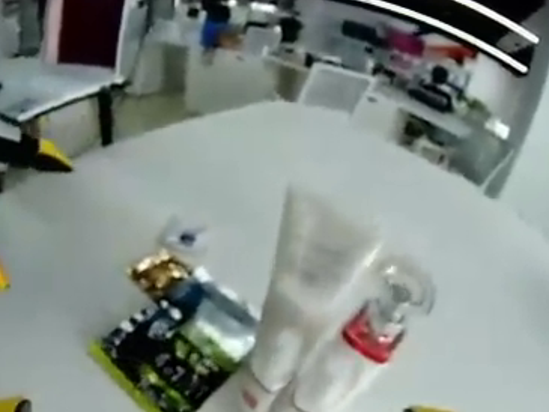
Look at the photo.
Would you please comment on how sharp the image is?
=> The image is rather blurry, so fine details and printed text are hard to make out.
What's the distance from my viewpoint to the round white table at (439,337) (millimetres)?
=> 358 mm.
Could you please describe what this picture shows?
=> Some tubes or bottles and a few shiny packets sit on a white table, with chairs and desks in a room behind it.
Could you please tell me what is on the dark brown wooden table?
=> The table is actually white; it holds tubes and packets.
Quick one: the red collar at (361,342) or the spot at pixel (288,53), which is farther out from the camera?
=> The spot at pixel (288,53).
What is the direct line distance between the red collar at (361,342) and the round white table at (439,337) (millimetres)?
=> 264 mm.
